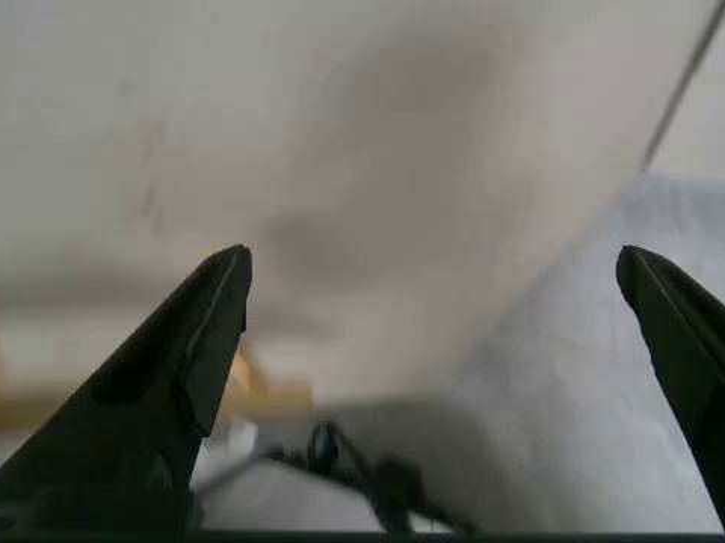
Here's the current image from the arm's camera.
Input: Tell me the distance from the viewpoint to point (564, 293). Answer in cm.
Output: 69.1 centimeters
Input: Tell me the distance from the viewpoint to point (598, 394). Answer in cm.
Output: 64.5 centimeters
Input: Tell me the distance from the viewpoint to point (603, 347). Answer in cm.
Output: 65.8 centimeters
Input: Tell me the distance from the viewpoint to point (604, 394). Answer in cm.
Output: 64.2 centimeters
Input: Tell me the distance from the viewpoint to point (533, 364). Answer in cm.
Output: 68.6 centimeters
